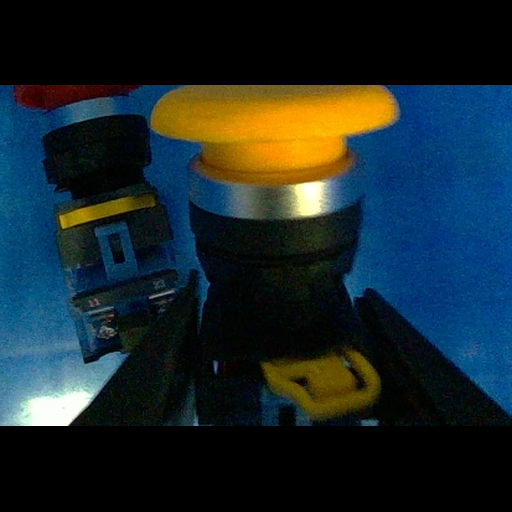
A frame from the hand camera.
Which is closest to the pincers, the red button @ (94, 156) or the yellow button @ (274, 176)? the yellow button
